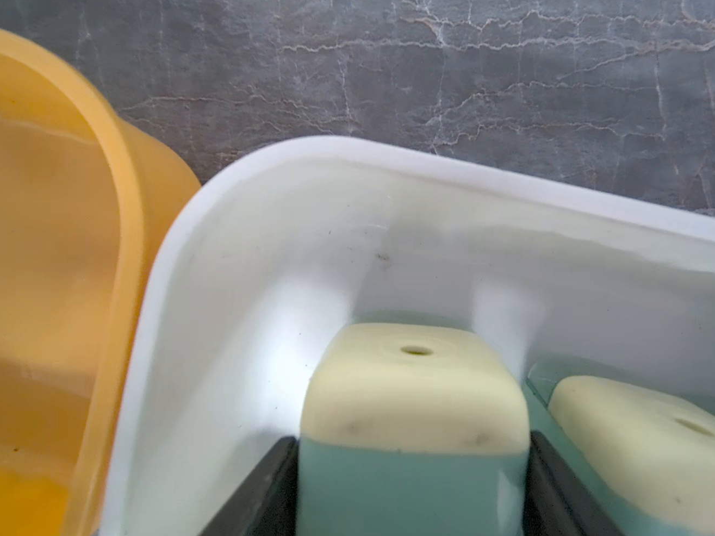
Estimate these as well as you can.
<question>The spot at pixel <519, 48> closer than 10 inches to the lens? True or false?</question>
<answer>True</answer>
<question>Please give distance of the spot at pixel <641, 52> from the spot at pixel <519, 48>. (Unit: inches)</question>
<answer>2.2</answer>
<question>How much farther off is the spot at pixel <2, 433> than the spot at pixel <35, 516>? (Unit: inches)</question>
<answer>1.0</answer>
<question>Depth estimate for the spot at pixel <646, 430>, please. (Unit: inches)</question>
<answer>3.3</answer>
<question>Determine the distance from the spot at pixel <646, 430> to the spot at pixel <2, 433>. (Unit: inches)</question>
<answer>9.7</answer>
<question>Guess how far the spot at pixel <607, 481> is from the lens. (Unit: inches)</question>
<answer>3.3</answer>
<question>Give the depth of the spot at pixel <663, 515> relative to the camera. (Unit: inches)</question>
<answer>2.9</answer>
